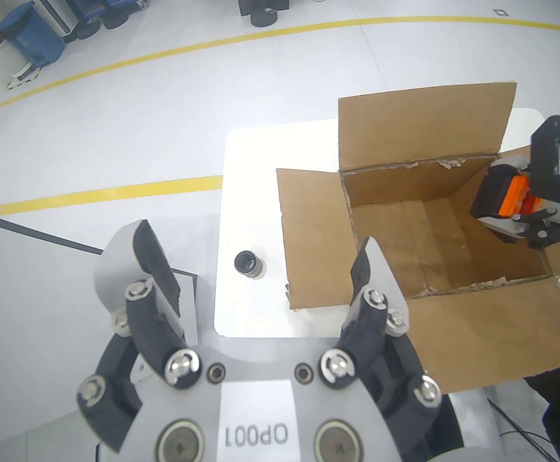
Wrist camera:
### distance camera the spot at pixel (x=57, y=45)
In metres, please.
2.168

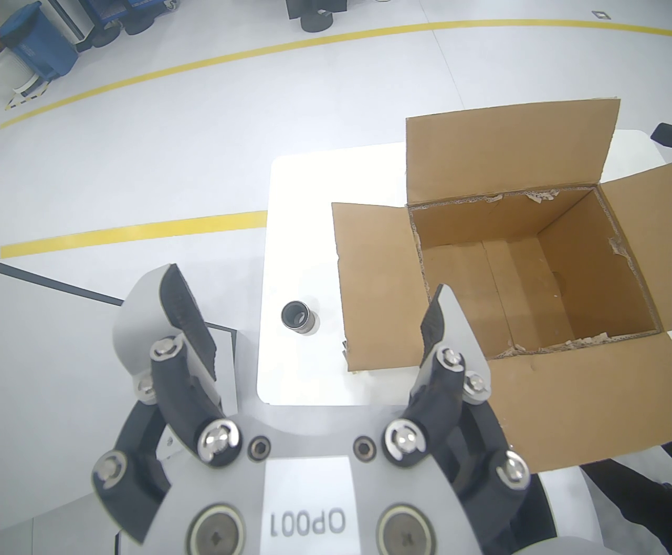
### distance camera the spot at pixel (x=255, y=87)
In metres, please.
1.692

